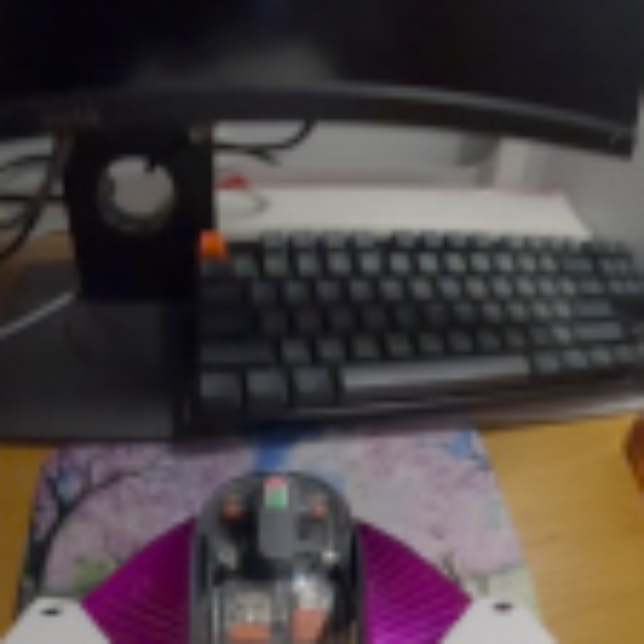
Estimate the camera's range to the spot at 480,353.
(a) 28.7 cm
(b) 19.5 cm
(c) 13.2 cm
a

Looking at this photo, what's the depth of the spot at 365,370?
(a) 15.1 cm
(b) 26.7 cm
b

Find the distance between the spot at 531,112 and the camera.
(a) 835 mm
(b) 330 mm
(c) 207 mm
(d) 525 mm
c

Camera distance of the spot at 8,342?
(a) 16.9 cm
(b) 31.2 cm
b

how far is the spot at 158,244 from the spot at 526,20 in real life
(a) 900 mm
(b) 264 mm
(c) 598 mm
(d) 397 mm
b

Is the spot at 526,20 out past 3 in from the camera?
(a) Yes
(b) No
a

